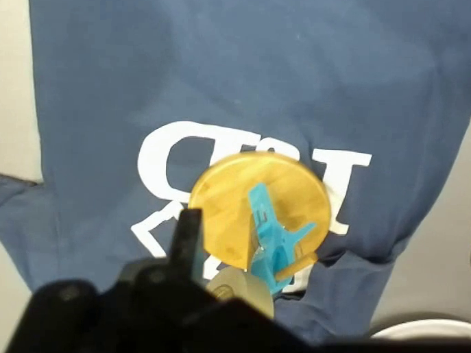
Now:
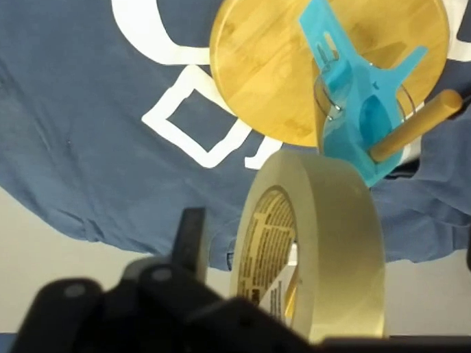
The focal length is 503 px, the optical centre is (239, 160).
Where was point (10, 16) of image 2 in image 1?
[71, 148]
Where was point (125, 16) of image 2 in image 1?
[144, 165]
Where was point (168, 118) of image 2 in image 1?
[149, 231]
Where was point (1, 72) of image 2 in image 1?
[49, 178]
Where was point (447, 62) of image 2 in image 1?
[328, 232]
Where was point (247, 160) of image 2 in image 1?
hidden
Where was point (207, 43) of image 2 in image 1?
[190, 191]
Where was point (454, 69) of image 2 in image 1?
[331, 237]
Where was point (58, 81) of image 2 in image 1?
[84, 192]
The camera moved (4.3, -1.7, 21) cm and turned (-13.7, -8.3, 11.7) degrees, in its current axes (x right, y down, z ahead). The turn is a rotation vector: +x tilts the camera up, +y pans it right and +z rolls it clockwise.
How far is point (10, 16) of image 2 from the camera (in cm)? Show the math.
Same point in image 1: (71, 148)
Lens distortion: small
Without the rotation = (71, 148) rotated by (13.7, 8.3, -11.7) degrees = (134, 55)
Parallax in x = 134 - 10 = 124 px
Pixels from centre = 134 - 239 = -105 px
Depth = (focal length × move right - pixels from centre × move ahead) / parallax = (503 × 4.3 - (-105) × 21) / 124 = (2162.9 - (-2205)) / 124 = 4367.9 / 124 = 35.2 cm
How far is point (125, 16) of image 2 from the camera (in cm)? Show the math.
Same point in image 1: (144, 165)
Lens distortion: small
Without the rotation = (144, 165) rotated by (13.7, 8.3, -11.7) degrees = (207, 56)
Parallax in x = 207 - 125 = 82 px
Pixels from centre = 207 - 239 = -32 px
Depth = (focal length × move right - pixels from centre × move ahead) / parallax = (503 × 4.3 - (-32) × 21) / 82 = (2162.9 - (-672)) / 82 = 2834.9 / 82 = 34.6 cm
